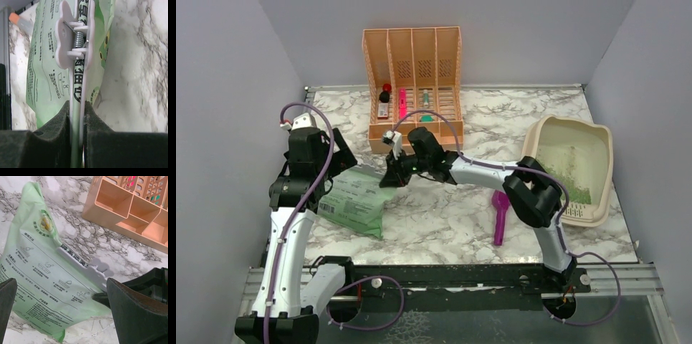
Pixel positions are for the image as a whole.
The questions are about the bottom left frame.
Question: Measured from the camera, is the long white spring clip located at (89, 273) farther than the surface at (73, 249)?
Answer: no

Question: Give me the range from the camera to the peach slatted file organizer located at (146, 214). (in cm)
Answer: around 41.9 centimetres

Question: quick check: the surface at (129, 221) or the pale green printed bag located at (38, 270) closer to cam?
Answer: the pale green printed bag located at (38, 270)

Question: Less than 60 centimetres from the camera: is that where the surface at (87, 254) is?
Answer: yes

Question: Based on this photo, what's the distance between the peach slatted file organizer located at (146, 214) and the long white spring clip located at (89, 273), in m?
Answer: around 0.263 metres

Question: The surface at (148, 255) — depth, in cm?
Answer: around 47.6 centimetres

